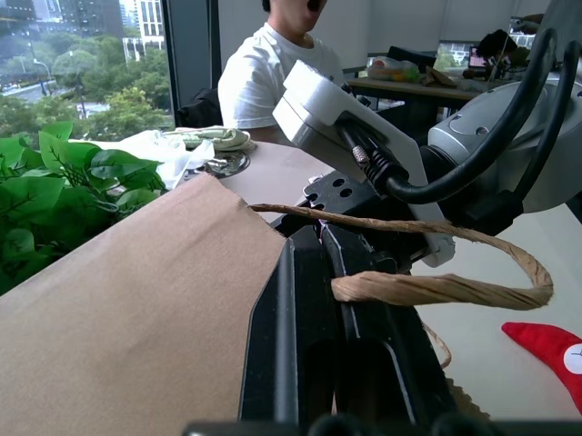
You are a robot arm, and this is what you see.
Looking through the camera, the surface at x=91, y=147 is about 38.8 cm away.
The Euclidean distance from the surface at x=25, y=226 to the surface at x=523, y=326 measures 40.9 cm.
Of the two, the surface at x=25, y=226 and the surface at x=63, y=302, the one nearest the camera is the surface at x=63, y=302.
